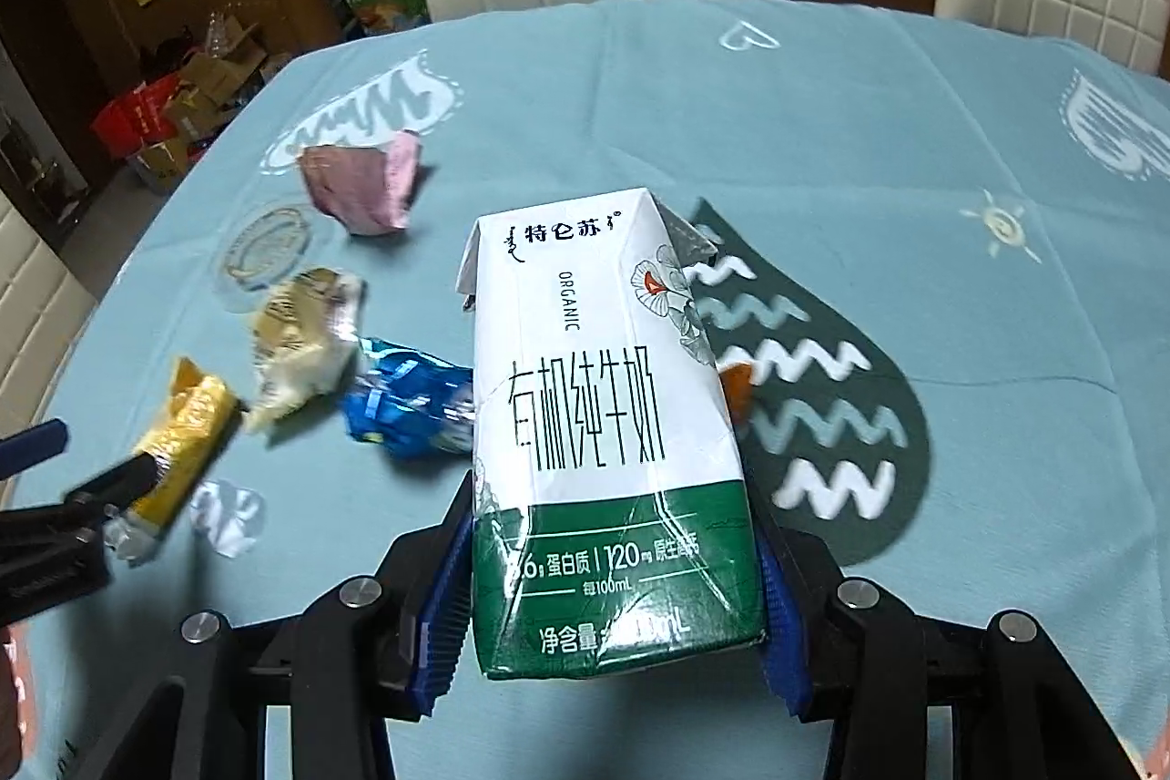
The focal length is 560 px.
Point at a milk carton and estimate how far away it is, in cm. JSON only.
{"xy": [605, 425], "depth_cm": 9.7}
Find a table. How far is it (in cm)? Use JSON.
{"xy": [928, 152], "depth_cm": 26.9}
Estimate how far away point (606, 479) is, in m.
0.09
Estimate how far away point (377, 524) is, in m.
0.19
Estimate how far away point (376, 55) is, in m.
0.44
